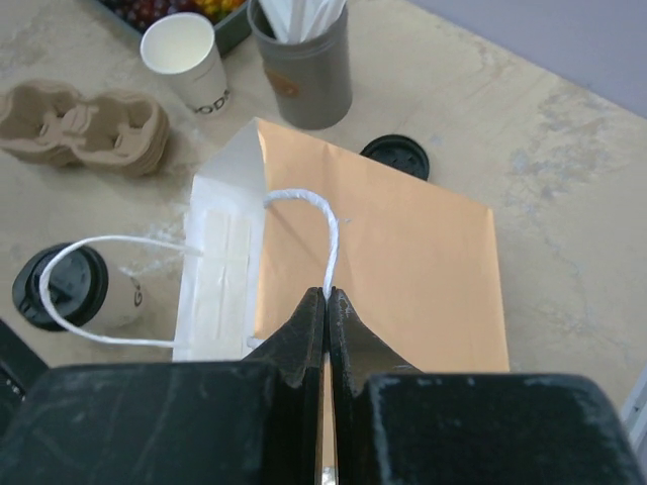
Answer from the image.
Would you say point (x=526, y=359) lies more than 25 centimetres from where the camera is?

yes

